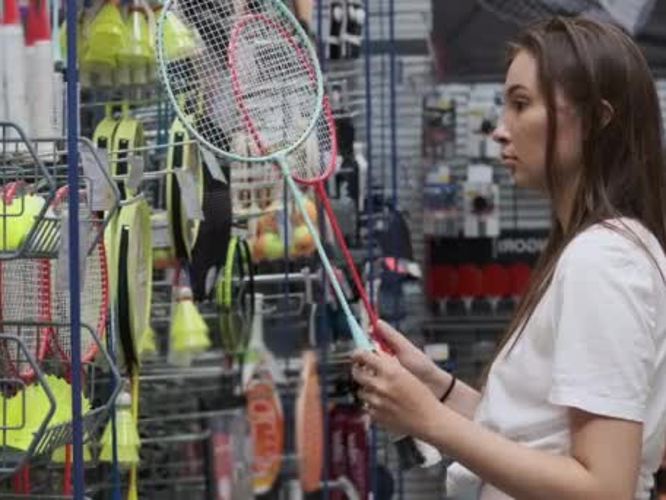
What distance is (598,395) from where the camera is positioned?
1915mm

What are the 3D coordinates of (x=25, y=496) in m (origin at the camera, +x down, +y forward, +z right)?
(0.43, 2.62, -0.54)

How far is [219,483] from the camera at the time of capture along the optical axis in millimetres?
4958

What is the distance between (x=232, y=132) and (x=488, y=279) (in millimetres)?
4868

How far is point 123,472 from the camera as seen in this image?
14.0ft

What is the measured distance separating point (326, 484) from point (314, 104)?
2.41m

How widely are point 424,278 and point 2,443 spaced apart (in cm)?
525

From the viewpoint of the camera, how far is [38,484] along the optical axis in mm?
3739

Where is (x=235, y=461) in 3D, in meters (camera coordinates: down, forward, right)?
(0.72, 5.09, -0.33)

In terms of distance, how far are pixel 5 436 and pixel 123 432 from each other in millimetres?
837

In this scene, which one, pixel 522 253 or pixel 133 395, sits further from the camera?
pixel 522 253

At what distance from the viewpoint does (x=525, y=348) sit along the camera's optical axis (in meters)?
2.07

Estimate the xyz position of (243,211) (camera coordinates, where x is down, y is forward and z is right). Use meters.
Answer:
(-0.11, 4.36, -0.26)

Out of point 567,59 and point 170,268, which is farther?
point 170,268

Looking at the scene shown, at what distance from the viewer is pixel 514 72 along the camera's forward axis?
2.12 meters

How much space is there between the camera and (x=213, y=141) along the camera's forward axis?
2847mm

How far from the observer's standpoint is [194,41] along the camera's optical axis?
2932mm

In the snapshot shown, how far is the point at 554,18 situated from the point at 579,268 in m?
0.43

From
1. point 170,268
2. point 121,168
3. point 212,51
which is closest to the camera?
point 212,51

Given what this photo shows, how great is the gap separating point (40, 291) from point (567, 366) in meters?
1.15

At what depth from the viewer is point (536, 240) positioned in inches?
300

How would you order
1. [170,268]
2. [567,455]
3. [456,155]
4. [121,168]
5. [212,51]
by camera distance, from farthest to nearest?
[456,155], [170,268], [121,168], [212,51], [567,455]

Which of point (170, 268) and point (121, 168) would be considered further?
point (170, 268)
